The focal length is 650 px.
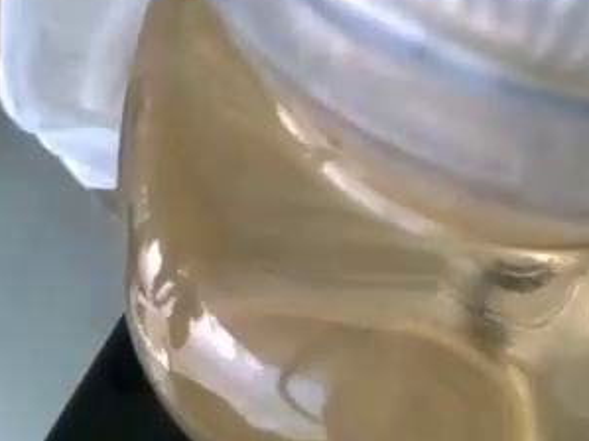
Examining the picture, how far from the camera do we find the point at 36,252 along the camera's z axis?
1.639 m

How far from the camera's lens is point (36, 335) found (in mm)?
1543

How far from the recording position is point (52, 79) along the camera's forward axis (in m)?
0.442

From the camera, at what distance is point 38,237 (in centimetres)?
165.4

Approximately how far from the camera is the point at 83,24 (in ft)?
1.514

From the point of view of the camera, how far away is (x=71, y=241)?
1599 millimetres

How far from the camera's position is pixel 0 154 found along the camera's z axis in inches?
71.21

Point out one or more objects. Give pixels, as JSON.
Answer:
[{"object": "bottle", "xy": [503, 367]}]
